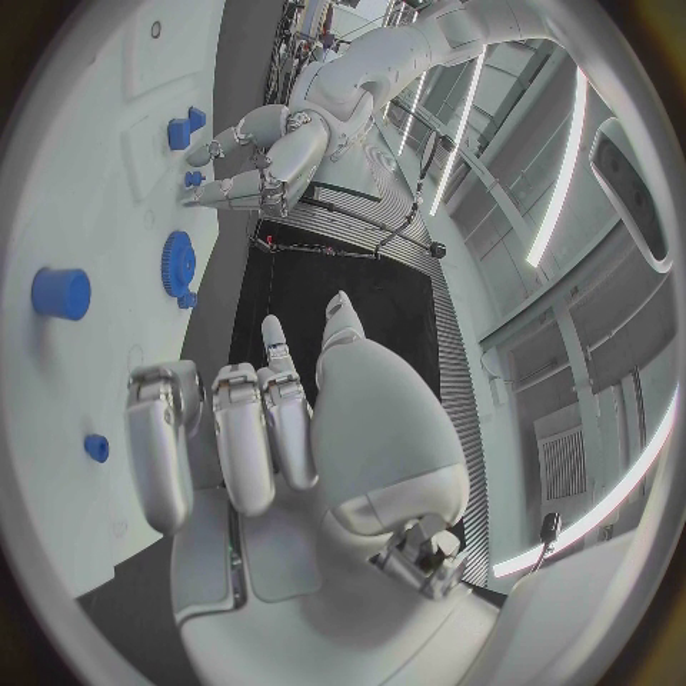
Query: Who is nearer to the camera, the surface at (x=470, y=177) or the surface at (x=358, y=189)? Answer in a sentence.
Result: That would be the surface at (x=358, y=189).
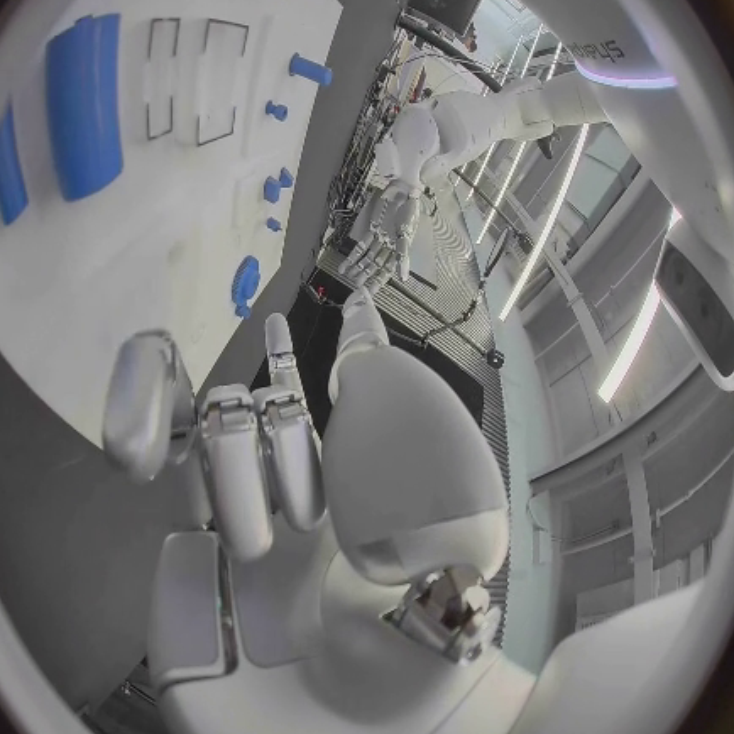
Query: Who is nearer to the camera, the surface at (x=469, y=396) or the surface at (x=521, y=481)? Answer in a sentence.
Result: That would be the surface at (x=469, y=396).
